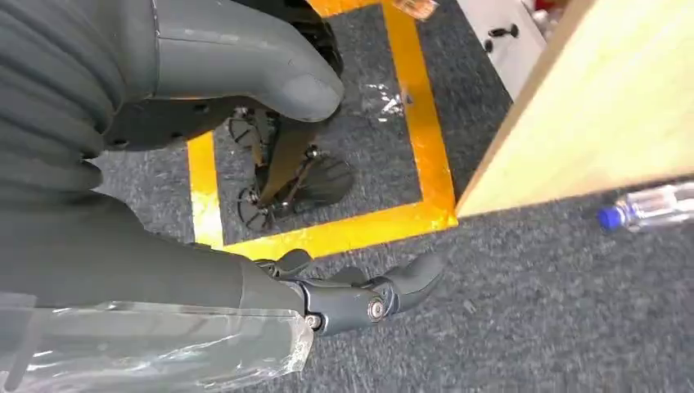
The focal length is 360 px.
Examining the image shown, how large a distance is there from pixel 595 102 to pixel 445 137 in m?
0.450

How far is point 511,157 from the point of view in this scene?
14.09 inches

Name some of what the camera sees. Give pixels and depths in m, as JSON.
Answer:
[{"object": "bottle", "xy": [646, 209], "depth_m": 0.578}]

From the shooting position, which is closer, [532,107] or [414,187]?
[532,107]

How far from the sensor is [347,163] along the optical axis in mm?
722

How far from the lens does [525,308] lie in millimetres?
612

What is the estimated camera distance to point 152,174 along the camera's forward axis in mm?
797

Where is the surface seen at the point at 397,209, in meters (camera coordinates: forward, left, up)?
(0.690, -0.097, -0.020)

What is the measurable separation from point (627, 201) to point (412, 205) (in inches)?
14.11

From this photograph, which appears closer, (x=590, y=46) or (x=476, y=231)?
(x=590, y=46)

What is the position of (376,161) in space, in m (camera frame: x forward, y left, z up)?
(0.718, -0.058, 0.076)

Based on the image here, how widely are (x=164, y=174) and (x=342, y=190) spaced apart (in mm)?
412

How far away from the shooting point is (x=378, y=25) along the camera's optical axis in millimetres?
785

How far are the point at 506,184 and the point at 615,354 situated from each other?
14.66 inches

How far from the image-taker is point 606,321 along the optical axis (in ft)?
1.934

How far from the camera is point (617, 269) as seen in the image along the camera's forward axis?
1.982 feet

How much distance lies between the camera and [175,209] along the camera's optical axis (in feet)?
2.540

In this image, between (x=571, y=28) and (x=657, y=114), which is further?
(x=657, y=114)
